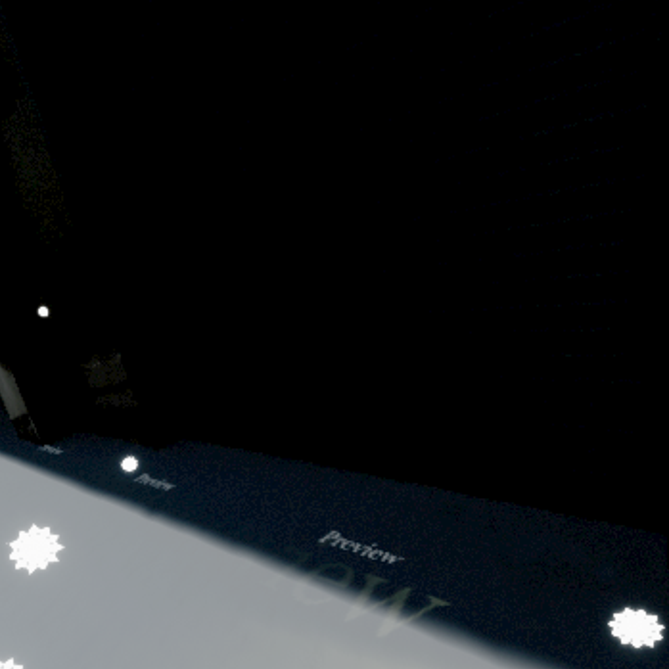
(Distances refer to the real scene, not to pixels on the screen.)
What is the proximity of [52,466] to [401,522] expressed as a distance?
4.51 metres

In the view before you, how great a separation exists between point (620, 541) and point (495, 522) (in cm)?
69

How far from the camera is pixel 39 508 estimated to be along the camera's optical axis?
17.8 ft

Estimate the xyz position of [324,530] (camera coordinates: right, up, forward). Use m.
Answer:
(-0.07, -1.33, 3.96)

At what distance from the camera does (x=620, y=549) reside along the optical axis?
123 inches

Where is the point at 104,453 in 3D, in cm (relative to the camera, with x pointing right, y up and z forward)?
(-257, -136, 662)

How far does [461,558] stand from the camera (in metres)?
3.33

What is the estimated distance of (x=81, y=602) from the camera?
3.69m

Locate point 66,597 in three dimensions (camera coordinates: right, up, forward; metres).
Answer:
(-1.79, -1.75, 3.79)

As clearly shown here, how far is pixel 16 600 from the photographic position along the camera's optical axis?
12.7 ft

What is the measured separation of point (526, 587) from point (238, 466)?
9.91 ft

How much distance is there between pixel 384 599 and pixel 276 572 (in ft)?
2.53

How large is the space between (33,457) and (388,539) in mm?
5251

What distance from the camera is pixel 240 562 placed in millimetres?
3768

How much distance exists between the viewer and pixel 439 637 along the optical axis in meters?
2.76

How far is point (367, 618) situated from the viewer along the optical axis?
2996 millimetres

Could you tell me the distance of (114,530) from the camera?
4.63 m
